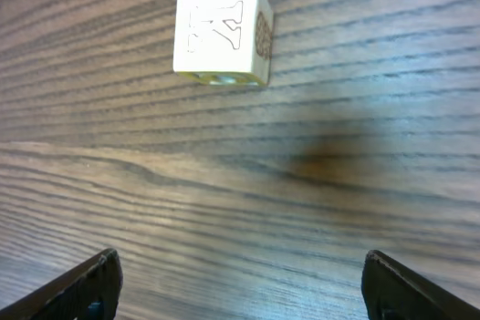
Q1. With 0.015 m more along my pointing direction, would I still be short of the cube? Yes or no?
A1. yes

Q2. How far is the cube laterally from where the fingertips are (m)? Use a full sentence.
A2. Centering the tool tip on the cube calls for a sideways translation of 0.006 m to the left.

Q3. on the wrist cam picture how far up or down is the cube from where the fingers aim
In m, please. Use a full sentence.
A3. Relative to where the jaws point in the wrist view, the cube is 0.066 m up.

